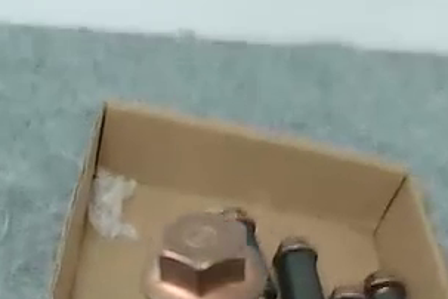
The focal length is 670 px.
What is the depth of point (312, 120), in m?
0.427
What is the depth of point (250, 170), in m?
0.327
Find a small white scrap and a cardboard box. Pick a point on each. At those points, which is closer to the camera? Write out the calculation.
Small white scrap: at (111, 191), depth ≈ 29.9 cm
Cardboard box: at (354, 203), depth ≈ 34.2 cm
Depths: 29.9 < 34.2
Closer to the camera: small white scrap
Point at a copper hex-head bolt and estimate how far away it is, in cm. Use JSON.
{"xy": [206, 274], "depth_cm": 10.8}
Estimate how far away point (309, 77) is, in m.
0.468
